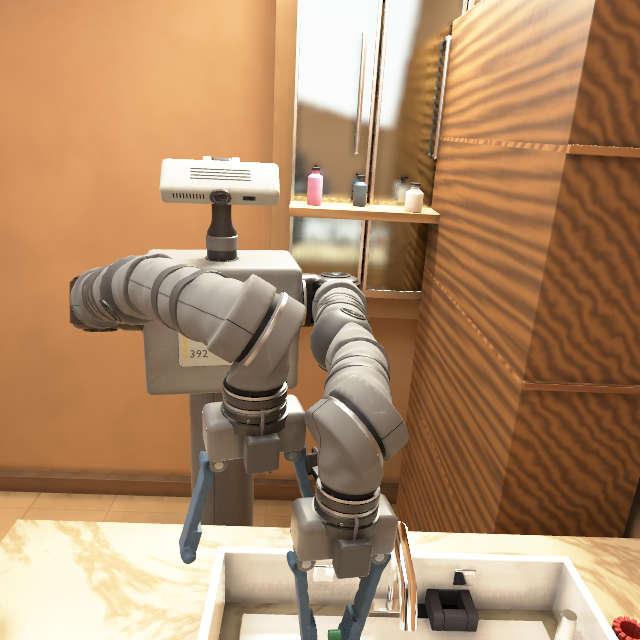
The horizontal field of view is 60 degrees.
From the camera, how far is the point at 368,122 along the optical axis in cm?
180.6

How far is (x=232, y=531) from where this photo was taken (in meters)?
0.93

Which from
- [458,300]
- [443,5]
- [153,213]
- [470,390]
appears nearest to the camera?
[470,390]

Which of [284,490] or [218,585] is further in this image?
[284,490]

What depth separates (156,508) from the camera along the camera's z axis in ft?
7.73

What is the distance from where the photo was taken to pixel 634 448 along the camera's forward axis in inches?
43.52

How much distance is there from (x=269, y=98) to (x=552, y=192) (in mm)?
1275

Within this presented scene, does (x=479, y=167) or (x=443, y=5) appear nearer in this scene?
(x=479, y=167)

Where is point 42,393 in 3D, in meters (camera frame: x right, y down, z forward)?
(-1.160, 0.307, 2.306)

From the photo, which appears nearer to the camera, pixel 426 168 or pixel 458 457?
pixel 458 457

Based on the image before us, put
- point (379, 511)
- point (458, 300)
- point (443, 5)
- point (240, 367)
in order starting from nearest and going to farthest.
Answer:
point (240, 367) < point (379, 511) < point (458, 300) < point (443, 5)

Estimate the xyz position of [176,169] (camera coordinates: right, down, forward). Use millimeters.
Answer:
(-266, -279, 1023)

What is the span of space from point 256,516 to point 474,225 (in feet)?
5.17

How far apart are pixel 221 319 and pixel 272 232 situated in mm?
1516

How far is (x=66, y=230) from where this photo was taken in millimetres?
2085

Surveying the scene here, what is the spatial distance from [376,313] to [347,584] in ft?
4.52

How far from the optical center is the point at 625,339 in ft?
3.37

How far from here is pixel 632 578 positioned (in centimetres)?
87.6

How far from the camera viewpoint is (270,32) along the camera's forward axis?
1877mm

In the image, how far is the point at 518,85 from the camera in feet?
3.73

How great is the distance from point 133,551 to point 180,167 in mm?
669

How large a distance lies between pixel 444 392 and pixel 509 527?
1.639ft

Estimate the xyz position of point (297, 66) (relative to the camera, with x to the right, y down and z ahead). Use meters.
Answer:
(-0.071, -0.799, 1.740)
